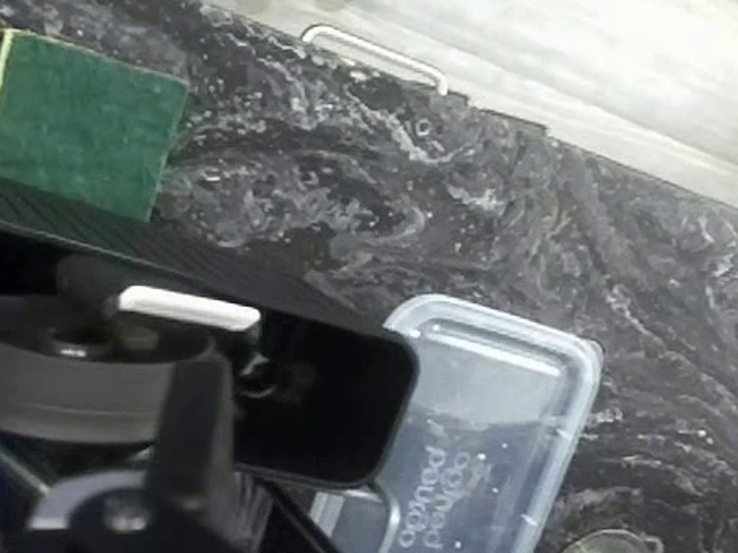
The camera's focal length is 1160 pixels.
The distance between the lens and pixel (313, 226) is 22.7 inches.
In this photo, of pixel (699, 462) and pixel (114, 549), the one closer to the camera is pixel (114, 549).
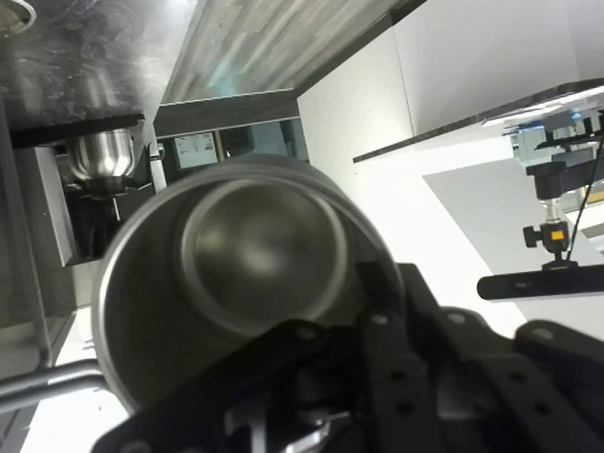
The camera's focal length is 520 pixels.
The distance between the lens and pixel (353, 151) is 193.7 inches.
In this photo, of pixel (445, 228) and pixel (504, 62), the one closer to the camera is pixel (504, 62).
